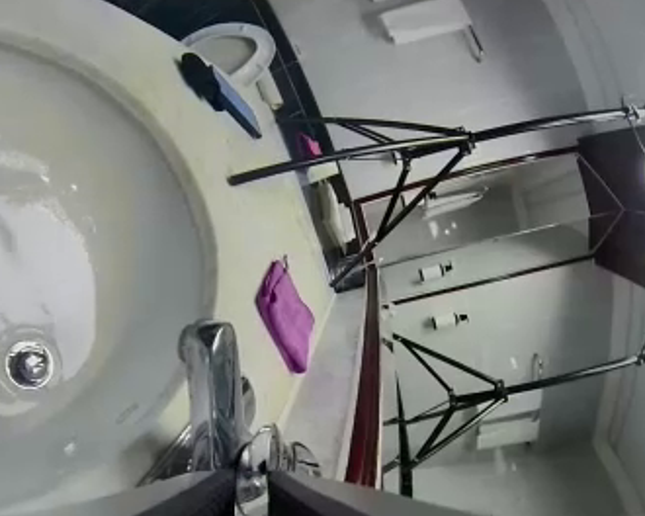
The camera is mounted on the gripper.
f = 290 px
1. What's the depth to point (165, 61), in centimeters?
around 35.7 cm
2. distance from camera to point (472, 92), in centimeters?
around 124.5 cm
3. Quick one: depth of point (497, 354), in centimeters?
around 142.0 cm
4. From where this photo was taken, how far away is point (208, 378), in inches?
around 5.2 in
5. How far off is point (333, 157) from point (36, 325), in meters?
around 0.484 m
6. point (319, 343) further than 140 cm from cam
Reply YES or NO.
NO
